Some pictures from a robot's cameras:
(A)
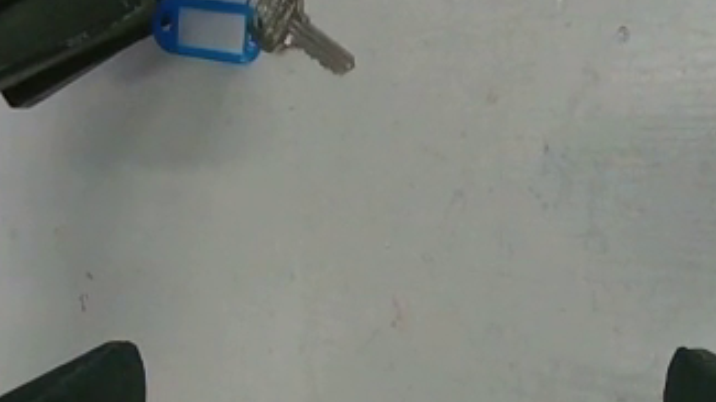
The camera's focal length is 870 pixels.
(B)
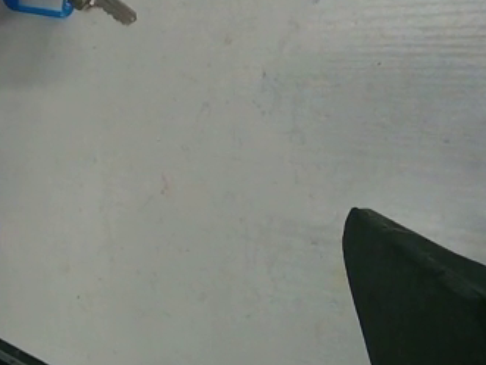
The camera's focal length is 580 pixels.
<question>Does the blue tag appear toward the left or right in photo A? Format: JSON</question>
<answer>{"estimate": "left"}</answer>
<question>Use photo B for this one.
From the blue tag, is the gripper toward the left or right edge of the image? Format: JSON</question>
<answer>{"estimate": "right"}</answer>
